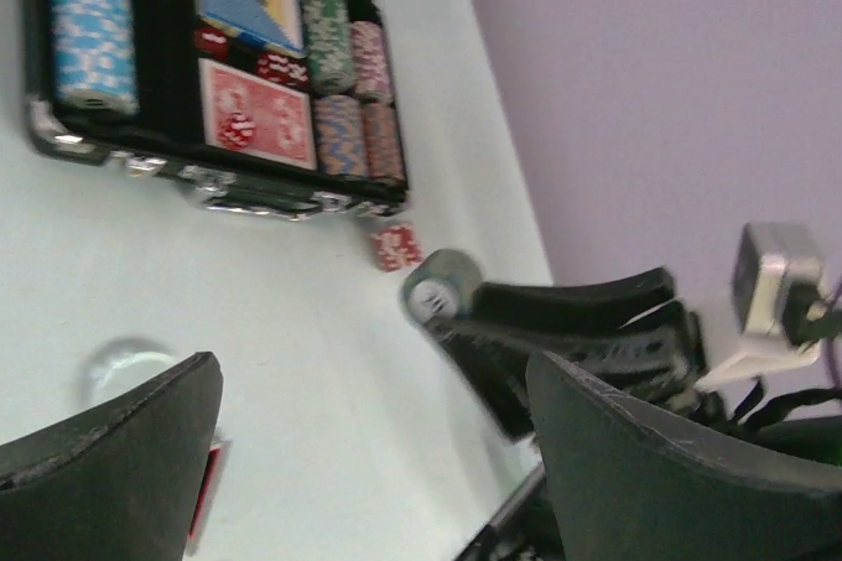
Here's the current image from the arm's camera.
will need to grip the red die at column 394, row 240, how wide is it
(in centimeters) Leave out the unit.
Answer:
3.7
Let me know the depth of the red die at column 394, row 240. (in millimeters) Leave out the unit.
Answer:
467
